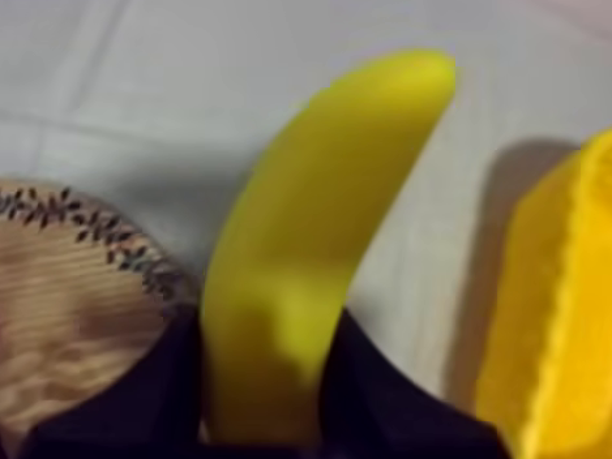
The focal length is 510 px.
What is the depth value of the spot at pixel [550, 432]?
The camera sees the spot at pixel [550, 432] at a depth of 12.1 in.
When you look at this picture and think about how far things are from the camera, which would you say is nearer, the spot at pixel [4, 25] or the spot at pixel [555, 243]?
Looking at the spot at pixel [4, 25] and the spot at pixel [555, 243], what sits nearer the lens is the spot at pixel [555, 243].
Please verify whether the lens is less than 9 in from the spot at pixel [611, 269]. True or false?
false
